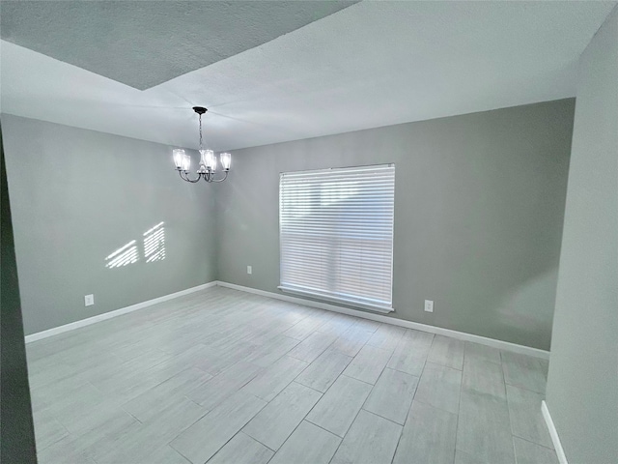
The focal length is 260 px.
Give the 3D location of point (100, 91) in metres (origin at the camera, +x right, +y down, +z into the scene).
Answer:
(-1.67, -1.13, 2.12)

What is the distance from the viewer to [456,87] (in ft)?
6.90

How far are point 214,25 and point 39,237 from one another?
3.17 m

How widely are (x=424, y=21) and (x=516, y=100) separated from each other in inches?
60.5

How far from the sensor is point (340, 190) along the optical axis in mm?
3438

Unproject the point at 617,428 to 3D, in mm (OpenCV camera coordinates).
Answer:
(1240, 789, 1063)

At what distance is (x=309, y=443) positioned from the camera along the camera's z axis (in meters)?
1.59

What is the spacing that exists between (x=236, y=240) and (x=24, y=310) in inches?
99.9

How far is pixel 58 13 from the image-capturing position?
3.36ft

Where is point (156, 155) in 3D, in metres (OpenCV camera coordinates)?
(-2.18, -1.10, 3.80)

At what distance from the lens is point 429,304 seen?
296 cm

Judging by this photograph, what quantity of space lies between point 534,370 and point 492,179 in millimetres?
1740

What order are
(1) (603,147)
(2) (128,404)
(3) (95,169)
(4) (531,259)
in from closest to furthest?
(1) (603,147) < (2) (128,404) < (4) (531,259) < (3) (95,169)

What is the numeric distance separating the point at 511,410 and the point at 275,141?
3758 millimetres

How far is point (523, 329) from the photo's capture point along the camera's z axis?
8.30 feet

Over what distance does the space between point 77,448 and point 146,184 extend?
3.05 metres

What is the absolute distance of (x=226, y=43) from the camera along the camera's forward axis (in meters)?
1.22

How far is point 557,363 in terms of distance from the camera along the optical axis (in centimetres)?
168

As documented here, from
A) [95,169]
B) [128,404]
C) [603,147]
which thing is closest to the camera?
[603,147]

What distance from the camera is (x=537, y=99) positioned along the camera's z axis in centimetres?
229

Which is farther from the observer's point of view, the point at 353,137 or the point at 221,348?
the point at 353,137

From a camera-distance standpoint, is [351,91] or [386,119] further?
[386,119]

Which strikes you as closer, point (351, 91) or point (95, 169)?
point (351, 91)
